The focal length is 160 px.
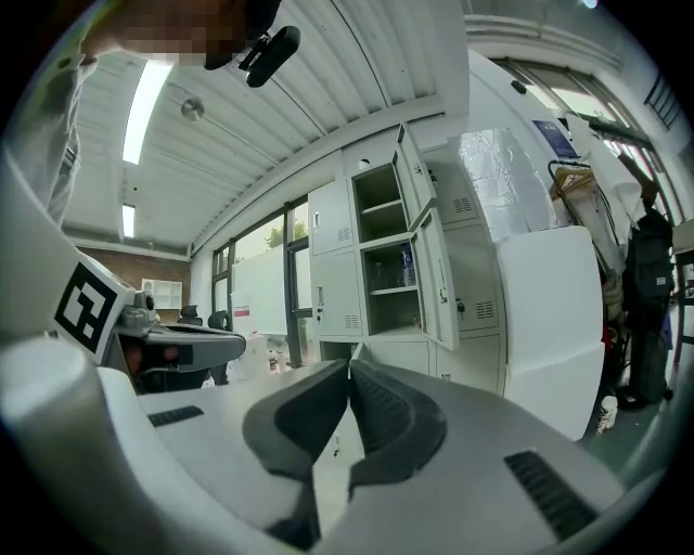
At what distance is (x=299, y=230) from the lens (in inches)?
83.34

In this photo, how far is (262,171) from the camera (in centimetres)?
185.2

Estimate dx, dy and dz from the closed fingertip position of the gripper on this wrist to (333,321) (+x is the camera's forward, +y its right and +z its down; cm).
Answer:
(72.8, -7.1, 16.6)

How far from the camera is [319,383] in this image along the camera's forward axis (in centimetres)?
7.4

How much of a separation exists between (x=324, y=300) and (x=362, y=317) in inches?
9.09

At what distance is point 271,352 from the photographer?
1819 millimetres

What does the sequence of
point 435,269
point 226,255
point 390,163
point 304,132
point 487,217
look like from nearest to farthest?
point 435,269, point 487,217, point 390,163, point 304,132, point 226,255

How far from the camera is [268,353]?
5.978ft

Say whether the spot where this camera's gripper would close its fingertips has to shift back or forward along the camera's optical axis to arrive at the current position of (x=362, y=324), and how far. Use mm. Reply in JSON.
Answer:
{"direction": "forward", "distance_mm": 653}

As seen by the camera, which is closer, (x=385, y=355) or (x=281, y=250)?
(x=385, y=355)

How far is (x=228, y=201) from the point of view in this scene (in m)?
2.24

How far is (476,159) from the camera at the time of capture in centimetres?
60.2

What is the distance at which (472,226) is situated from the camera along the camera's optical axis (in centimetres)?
57.4

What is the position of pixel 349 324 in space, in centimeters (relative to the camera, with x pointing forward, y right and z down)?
(79.2, 0.7, 22.4)

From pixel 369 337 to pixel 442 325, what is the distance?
36.4cm

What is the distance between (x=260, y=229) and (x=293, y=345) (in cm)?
203.7

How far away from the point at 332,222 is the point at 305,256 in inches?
44.83

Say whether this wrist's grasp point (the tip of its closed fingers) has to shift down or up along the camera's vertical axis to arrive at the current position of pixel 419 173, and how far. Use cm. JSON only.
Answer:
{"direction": "up", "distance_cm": 44.2}

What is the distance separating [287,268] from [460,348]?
6.323 feet

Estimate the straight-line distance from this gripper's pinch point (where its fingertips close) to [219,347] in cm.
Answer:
12.1

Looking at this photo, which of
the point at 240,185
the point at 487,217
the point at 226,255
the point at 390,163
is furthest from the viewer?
the point at 226,255

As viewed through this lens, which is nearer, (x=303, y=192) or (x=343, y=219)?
(x=343, y=219)

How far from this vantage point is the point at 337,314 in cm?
82.7

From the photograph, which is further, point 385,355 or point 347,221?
point 347,221

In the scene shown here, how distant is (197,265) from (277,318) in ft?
10.17

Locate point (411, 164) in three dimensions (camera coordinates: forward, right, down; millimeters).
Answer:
(561, 256, -467)

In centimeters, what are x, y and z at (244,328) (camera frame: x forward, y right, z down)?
(150.3, -107.9, 51.7)
